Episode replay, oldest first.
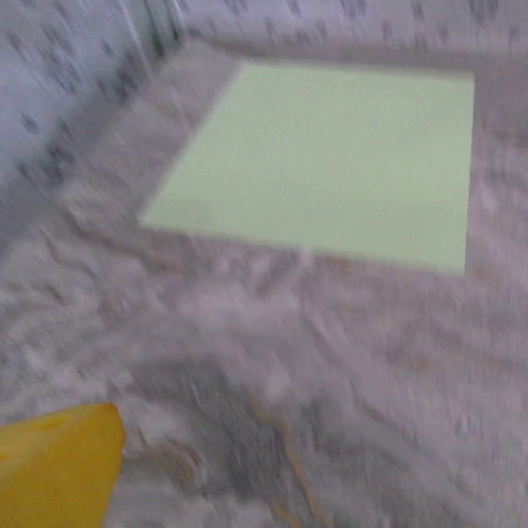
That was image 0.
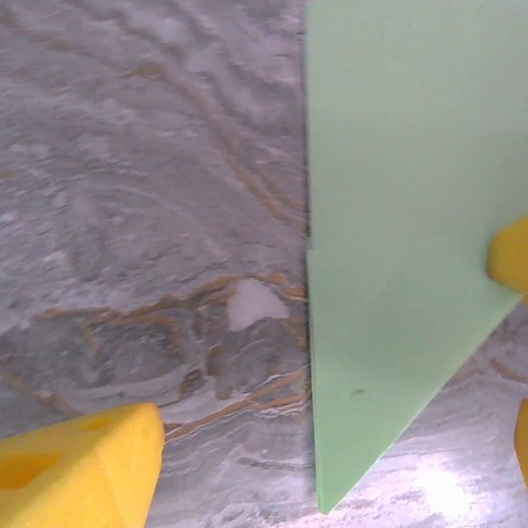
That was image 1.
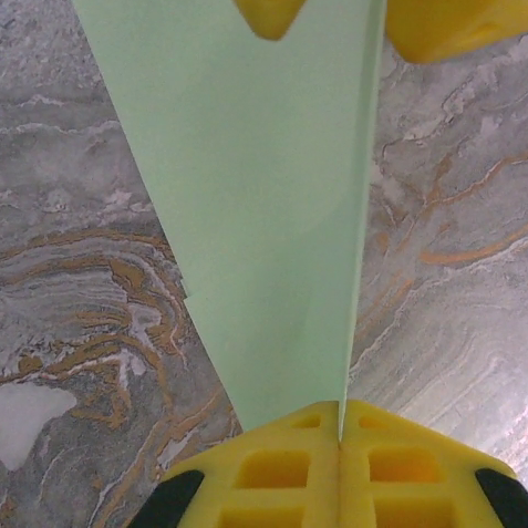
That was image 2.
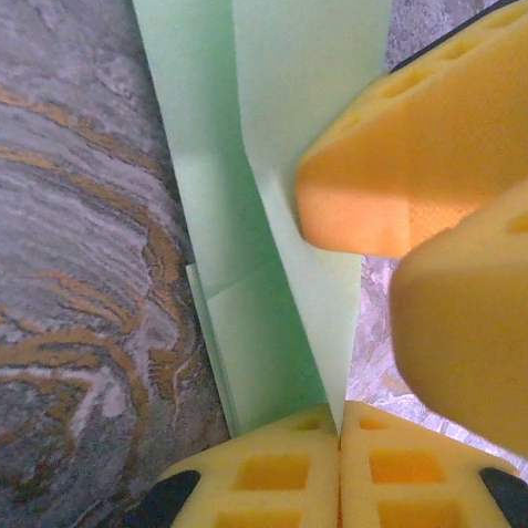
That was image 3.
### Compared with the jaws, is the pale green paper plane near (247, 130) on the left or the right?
left

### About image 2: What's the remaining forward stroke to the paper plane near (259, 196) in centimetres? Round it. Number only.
4

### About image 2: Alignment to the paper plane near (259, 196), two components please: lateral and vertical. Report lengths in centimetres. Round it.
left 2; up 4

